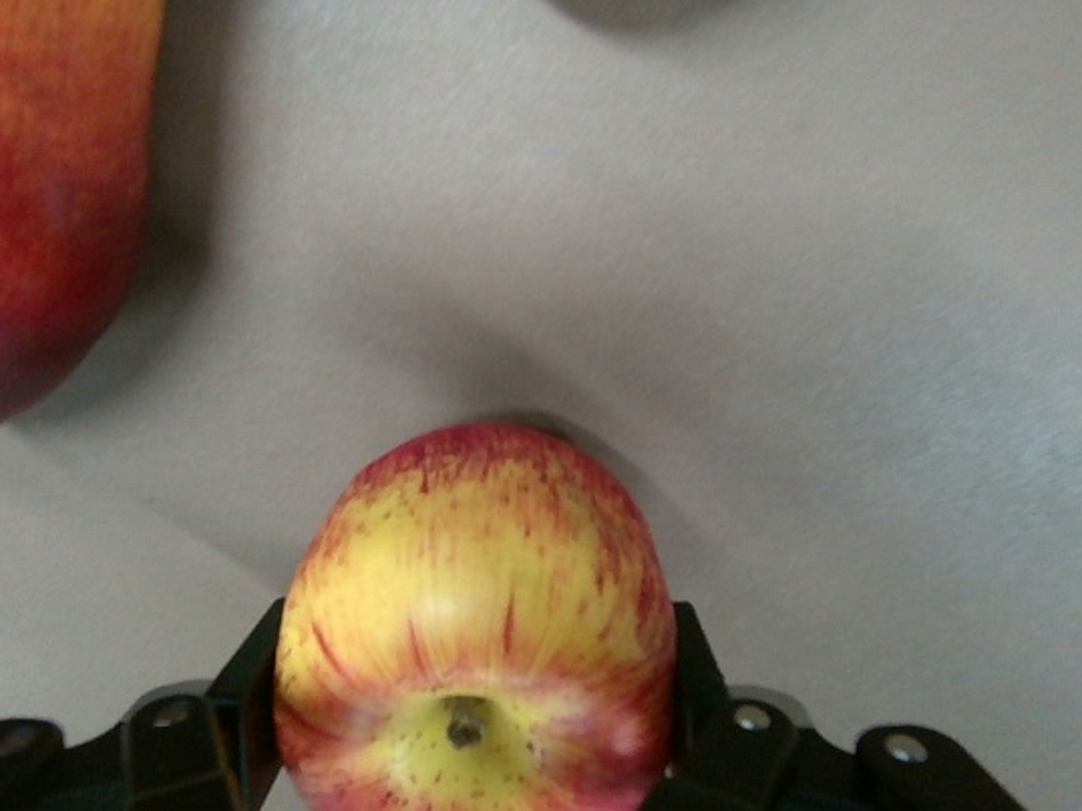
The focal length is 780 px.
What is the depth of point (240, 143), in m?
0.160
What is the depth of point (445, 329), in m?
0.167
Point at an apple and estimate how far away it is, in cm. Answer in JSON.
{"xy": [477, 632], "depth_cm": 10.9}
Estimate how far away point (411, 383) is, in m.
0.170
